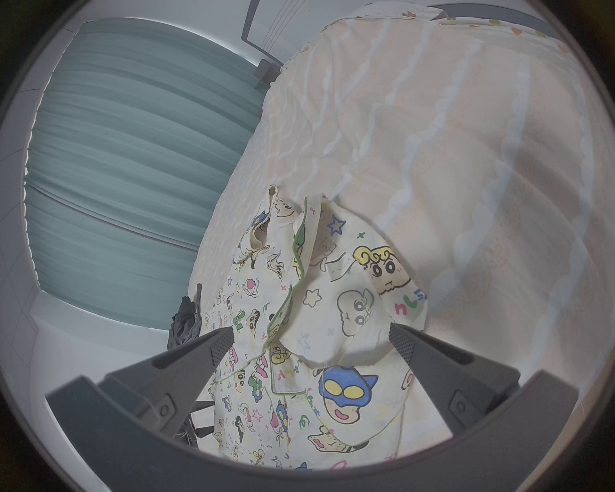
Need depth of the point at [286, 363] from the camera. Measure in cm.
15.7

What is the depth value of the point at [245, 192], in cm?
54.9

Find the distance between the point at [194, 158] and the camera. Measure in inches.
43.4

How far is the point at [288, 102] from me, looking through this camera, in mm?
370

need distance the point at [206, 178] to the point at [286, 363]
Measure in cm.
155.3

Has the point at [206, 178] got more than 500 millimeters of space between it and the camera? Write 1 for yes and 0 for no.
1

